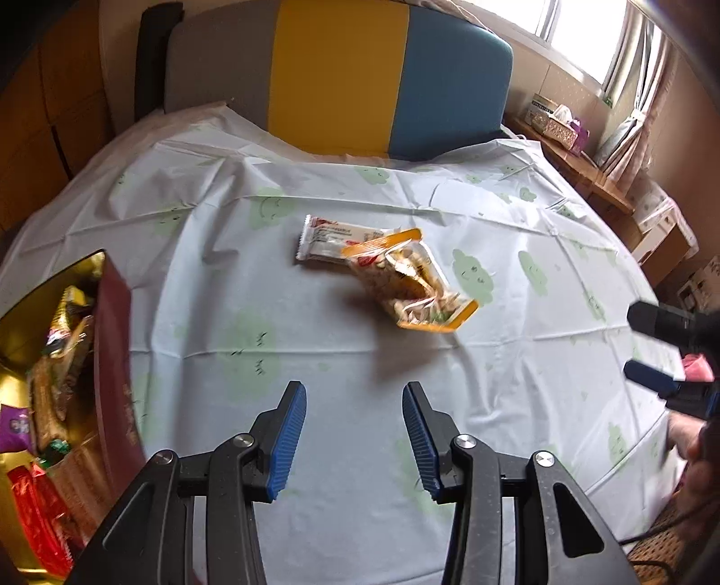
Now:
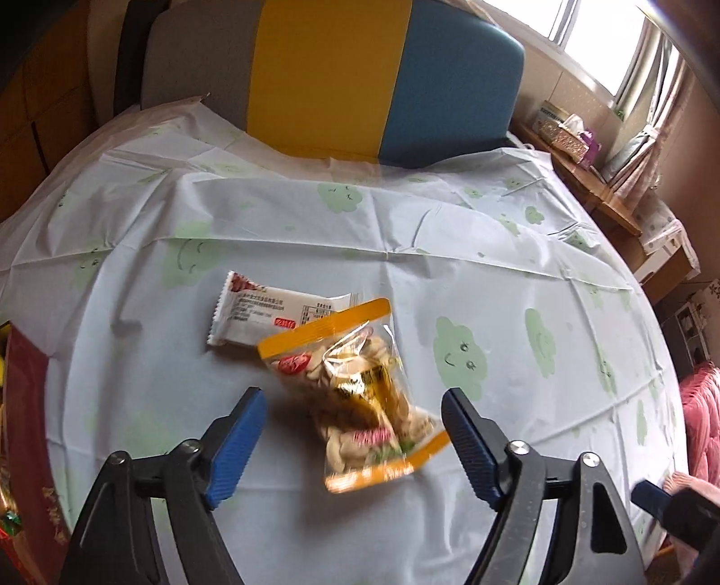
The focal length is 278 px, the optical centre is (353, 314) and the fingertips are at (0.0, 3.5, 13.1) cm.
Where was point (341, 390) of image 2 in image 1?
[400, 272]
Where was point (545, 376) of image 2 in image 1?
[540, 295]
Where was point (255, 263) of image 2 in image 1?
[322, 212]
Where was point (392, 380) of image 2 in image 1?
[430, 274]
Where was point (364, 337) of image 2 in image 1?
[408, 248]
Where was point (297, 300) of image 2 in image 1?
[360, 230]
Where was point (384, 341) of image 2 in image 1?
[421, 252]
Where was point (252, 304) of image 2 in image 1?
[329, 232]
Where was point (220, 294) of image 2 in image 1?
[303, 228]
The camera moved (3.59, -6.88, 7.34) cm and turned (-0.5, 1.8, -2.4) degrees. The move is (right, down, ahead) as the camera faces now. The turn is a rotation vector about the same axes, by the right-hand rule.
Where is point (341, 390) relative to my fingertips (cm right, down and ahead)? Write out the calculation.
Match in image 1: (400, 272)
Lens distortion: small
Corrected for the turn = (400, 272) rotated by (0.5, -1.8, 2.4) degrees = (393, 272)
Parallax in y = 272 − 390 = -118 px
Pixels from centre = 272 − 314 = -42 px
Depth = (focal length × move down − pixels from centre × move ahead) ÷ parallax = (278 × (-6.88) − (-42) × 7.34) ÷ (-118) = (-1912.64 − (-308.28)) ÷ (-118) = -1604.36 ÷ (-118) = 13.6 cm
Right of the camera = (x − centre x) × depth ÷ focal length = (341 − 353) × 13.6 ÷ 278 = -0.6 cm
Down from the camera = (y − centre y) × depth ÷ focal length = (390 − 314) × 13.6 ÷ 278 = 3.7 cm
Offset = (right, down, depth) − fingertips = (-0.6, 3.7, 13.6) − (0.0, 3.5, 13.1) = (-0.6, 0.2, 0.5) cm
If I closed now, would that point be between the fingertips? yes
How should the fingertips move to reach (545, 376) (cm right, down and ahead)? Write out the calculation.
Match in image 1: (540, 295)
Lens distortion: too large to triangulate
Depth ≈ 19.6 cm
Right of the camera ≈ 16.7 cm
Down from the camera ≈ 5.4 cm
Offset = (right, down, depth) − fingertips = (16.7, 5.4, 19.6) − (0.0, 3.5, 13.1) = (16.7, 1.9, 6.5) cm
If I closed now, would that point be between the fingertips? no
